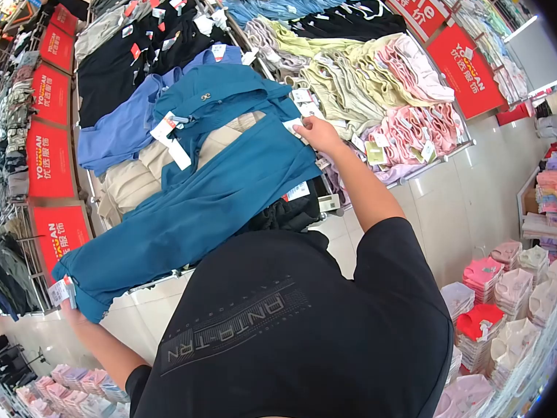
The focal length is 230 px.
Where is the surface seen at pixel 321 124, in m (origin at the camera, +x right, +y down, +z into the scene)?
(0.114, -0.211, 0.536)

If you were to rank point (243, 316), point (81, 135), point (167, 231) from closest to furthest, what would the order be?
point (243, 316)
point (167, 231)
point (81, 135)

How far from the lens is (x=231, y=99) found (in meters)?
0.559

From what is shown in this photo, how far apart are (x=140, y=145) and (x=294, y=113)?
0.535m

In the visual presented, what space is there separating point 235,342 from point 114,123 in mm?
833

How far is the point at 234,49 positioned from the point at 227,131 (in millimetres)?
308

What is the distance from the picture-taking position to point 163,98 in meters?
0.525

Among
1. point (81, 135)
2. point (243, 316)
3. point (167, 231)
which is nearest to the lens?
point (243, 316)

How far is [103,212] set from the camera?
0.641 m

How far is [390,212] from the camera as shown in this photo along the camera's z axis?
0.386 m

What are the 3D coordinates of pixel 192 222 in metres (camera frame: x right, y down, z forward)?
(-0.215, 0.034, 0.539)

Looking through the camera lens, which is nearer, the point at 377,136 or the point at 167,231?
the point at 167,231

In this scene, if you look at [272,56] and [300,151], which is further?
[272,56]

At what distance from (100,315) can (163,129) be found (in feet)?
1.725

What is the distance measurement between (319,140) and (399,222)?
26.9 centimetres

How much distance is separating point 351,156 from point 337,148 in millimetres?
43

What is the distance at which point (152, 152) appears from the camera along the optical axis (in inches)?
26.08

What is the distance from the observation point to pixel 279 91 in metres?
0.585

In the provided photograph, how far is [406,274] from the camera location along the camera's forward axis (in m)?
0.236

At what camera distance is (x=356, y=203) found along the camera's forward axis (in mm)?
445

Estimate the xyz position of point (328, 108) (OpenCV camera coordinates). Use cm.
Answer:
(16.7, -31.4, 65.0)

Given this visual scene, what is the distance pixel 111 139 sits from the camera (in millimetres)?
615

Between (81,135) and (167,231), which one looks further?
(81,135)
